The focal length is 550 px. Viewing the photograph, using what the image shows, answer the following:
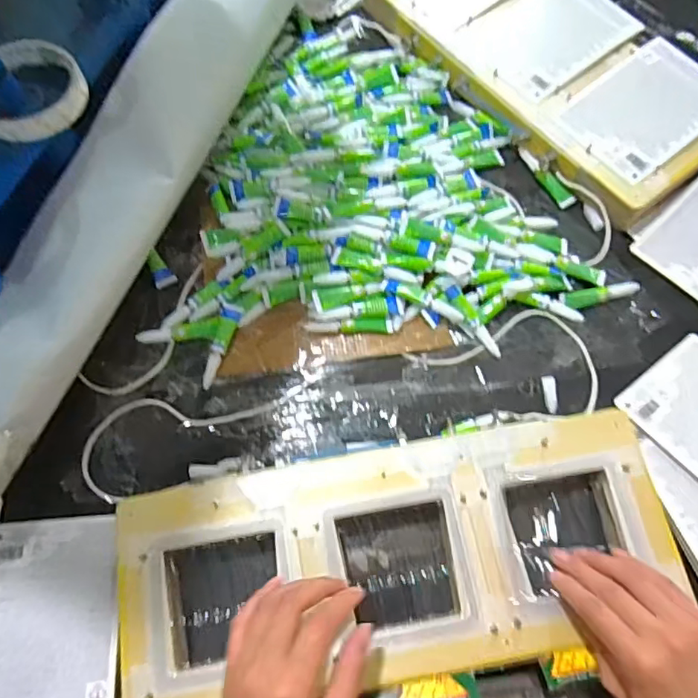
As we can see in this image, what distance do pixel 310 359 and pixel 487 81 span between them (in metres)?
0.361

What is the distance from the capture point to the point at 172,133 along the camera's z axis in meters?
0.507

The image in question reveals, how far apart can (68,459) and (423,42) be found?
57.4 cm

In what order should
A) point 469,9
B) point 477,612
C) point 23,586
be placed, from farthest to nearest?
point 469,9, point 23,586, point 477,612

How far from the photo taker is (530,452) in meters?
0.446

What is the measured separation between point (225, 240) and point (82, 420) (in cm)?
21.6

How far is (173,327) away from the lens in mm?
520

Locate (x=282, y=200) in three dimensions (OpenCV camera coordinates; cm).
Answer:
(-6.4, -14.2, 53.6)

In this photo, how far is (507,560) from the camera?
0.413 meters

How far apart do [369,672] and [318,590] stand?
0.098 m

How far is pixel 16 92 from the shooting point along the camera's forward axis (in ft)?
1.464

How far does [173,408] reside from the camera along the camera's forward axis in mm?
502

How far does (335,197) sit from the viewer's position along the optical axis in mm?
545

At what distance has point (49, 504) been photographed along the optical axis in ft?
1.518

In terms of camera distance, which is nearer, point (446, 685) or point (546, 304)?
point (446, 685)

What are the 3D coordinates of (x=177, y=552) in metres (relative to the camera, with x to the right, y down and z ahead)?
(-0.136, 0.161, 0.430)

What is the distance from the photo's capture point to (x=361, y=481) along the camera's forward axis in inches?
17.41

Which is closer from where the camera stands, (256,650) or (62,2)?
(256,650)

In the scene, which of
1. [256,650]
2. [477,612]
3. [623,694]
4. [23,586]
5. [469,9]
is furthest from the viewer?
[469,9]

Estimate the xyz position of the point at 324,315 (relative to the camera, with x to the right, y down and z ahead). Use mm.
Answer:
(-23, -30, 512)

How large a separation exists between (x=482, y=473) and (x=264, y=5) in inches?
20.16

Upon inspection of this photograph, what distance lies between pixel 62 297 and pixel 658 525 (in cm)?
52.2
